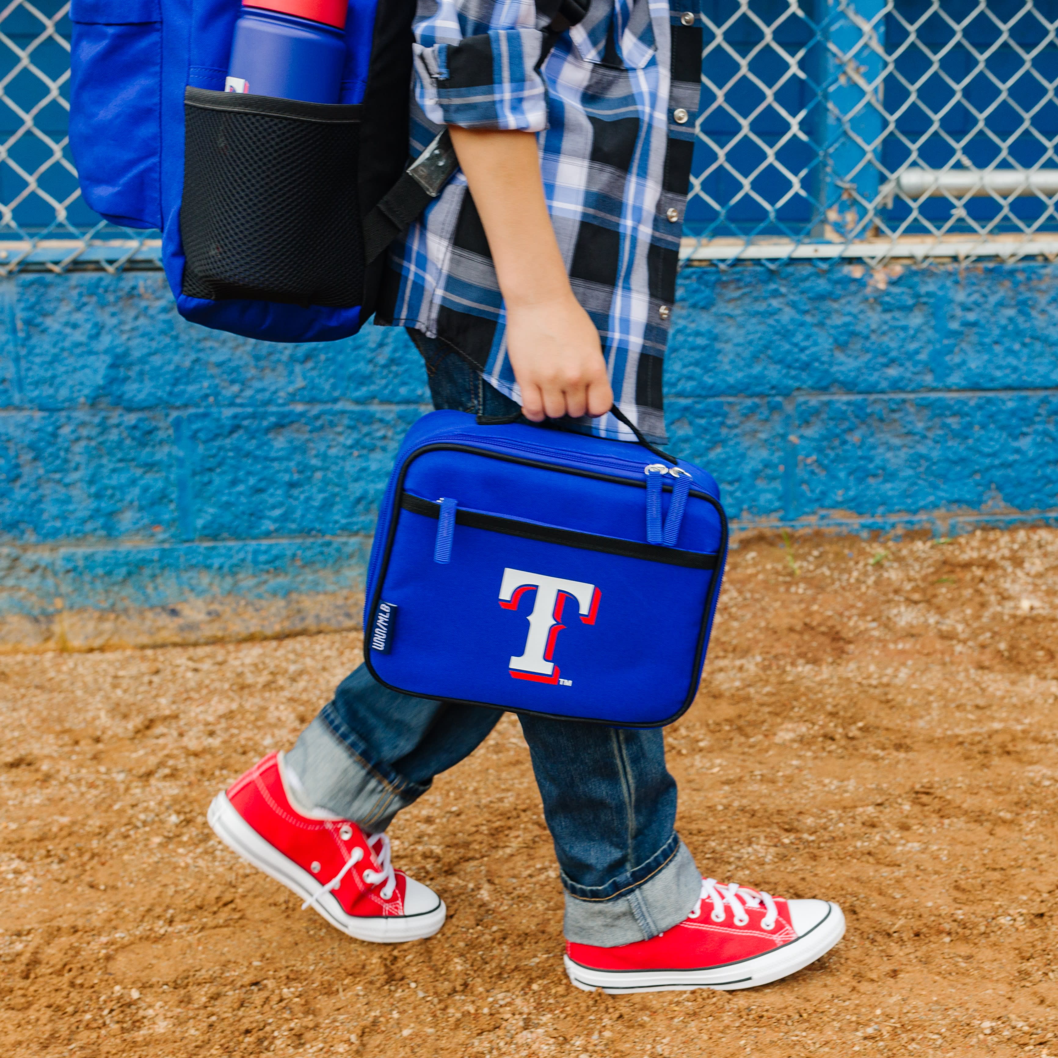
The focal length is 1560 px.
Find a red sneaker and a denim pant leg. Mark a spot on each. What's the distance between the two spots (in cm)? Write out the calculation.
Red sneaker: pixel (715, 946), depth ≈ 111.9 cm
Denim pant leg: pixel (566, 761), depth ≈ 107.0 cm
Gap in the image plane ≈ 17.7 cm
Depth gap = 111.9 - 107.0 = 4.9 cm
Total distance = √(gap in the image plane² + depth gap²) = √(17.7² + 4.9²) = 18.4 cm
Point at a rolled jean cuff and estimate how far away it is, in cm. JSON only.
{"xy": [348, 775], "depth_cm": 114.0}
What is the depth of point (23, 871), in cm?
131.6
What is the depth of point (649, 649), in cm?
102.4
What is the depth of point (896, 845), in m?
1.30
